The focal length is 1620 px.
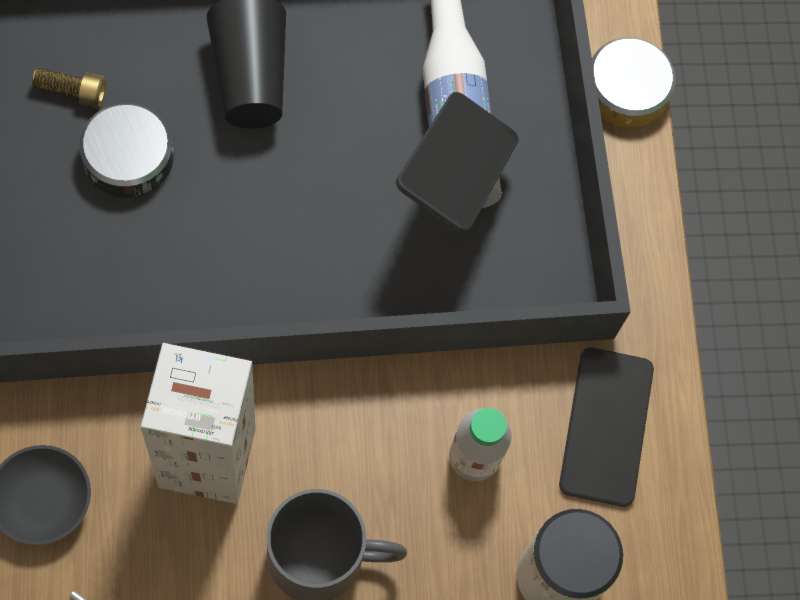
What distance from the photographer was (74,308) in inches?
58.18

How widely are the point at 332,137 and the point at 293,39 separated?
11.2cm

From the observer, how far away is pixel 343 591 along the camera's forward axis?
4.584ft

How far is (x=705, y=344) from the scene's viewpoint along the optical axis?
244.0 cm

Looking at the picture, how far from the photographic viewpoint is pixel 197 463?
4.317ft

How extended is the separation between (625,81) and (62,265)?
561 mm

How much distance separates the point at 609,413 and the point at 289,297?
12.26 inches

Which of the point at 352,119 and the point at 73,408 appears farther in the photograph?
the point at 352,119

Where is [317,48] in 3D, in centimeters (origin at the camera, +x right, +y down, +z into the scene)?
(-8.1, -24.6, 158.6)

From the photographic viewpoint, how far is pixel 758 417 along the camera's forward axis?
7.896 ft

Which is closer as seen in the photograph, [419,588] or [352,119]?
[419,588]

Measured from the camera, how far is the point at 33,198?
1512 millimetres

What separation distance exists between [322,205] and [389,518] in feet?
1.000

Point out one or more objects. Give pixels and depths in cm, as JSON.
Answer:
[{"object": "bottle", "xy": [480, 444], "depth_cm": 137.0}, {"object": "cup", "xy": [249, 59], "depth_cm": 149.9}]

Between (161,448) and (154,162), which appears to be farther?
(154,162)

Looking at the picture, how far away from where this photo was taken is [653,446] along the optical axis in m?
1.474

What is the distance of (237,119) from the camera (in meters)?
1.518

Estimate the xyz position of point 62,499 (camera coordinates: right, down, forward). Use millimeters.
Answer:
(-295, 174, 1416)
